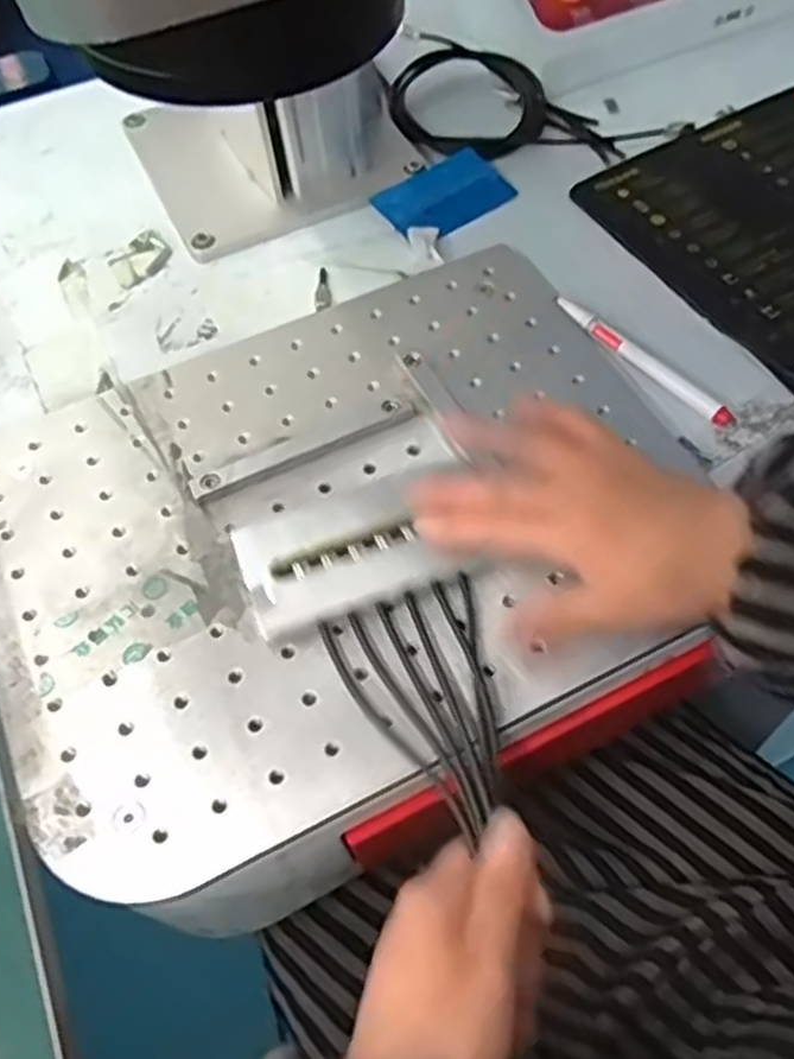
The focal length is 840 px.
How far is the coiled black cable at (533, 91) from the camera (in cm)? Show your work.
Edge pixels: (401, 34), (693, 125)
Real size across the view ≈ 21.3 cm
Apparent size = √((693 - 401)² + (125 - 34)²) = 306 px
Depth = focal length · real size / apparent size = 840 · 21.3 / 306 = 58.5 cm
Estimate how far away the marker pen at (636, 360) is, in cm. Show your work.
Edge pixels: (557, 298), (731, 424)
Real size across the view ≈ 12.0 cm
Apparent size = √((731 - 557)² + (424 - 298)²) = 215 px
Depth = focal length · real size / apparent size = 840 · 12.0 / 215 = 46.9 cm
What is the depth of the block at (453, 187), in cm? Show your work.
Edge pixels: (391, 225), (497, 169)
Real size across the view ≈ 7.8 cm
Apparent size = √((497 - 391)² + (225 - 169)²) = 120 px
Depth = focal length · real size / apparent size = 840 · 7.8 / 120 = 54.6 cm
